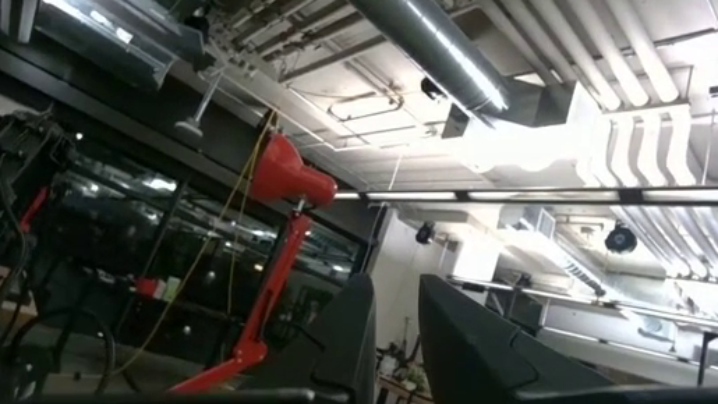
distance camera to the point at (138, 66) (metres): 4.16
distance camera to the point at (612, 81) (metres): 2.64
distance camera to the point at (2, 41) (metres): 3.92
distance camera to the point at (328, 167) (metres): 5.36
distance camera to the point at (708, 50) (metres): 2.30
